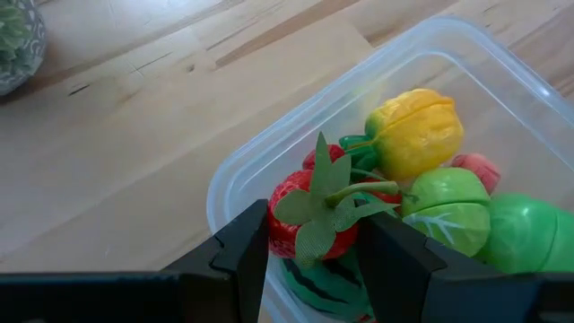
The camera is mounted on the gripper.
<question>Which is further off, the spot at pixel (540, 101) or the spot at pixel (116, 229)? Tell me briefly.</question>
<answer>The spot at pixel (540, 101) is further.</answer>
<question>Please tell me the depth of the spot at pixel (210, 208) as seen from the camera. Tell me briefly.</question>
<answer>174 mm, roughly.</answer>
<question>What is the distance between the camera and the spot at pixel (472, 99)? Tell me briefly.</question>
<answer>224 mm, roughly.</answer>
<question>I'm checking: the spot at pixel (254, 284) further than 55 mm from the camera? Return a boolean.</question>
<answer>true</answer>
